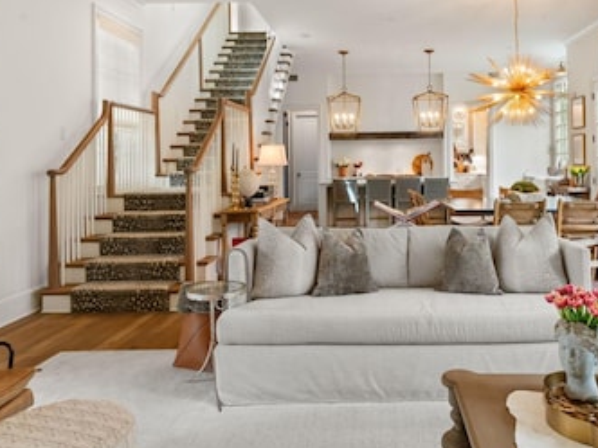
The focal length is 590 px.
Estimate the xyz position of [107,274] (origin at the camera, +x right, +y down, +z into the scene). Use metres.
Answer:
(-1.72, 0.44, 5.75)

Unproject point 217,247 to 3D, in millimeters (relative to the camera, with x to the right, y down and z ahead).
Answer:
(-815, 222, 6317)

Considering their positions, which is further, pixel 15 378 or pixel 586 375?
pixel 15 378

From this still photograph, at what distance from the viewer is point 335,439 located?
2.89 metres

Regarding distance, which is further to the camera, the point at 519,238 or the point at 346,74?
the point at 346,74

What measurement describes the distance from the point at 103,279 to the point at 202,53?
14.8ft

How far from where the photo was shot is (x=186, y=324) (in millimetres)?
3973

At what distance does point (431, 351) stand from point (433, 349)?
0.5 inches

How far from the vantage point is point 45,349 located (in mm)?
4517

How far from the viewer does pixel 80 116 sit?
6241 millimetres

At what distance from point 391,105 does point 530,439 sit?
36.9ft

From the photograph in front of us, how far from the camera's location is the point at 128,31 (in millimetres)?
7255

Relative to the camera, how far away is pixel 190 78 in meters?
8.56

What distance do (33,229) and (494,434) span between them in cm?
474

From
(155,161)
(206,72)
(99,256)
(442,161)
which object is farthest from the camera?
(442,161)

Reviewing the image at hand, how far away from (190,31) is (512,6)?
4.96 metres

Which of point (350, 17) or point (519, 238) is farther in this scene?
point (350, 17)

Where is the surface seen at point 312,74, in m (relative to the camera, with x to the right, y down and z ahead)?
(0.31, -3.22, 12.50)

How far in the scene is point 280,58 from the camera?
9.86 m

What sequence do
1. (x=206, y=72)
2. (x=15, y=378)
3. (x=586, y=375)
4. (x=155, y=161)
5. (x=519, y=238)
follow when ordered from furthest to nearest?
(x=206, y=72), (x=155, y=161), (x=519, y=238), (x=15, y=378), (x=586, y=375)

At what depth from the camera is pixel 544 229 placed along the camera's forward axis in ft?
12.0

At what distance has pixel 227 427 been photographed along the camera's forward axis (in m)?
3.12

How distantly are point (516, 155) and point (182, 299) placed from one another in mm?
10090
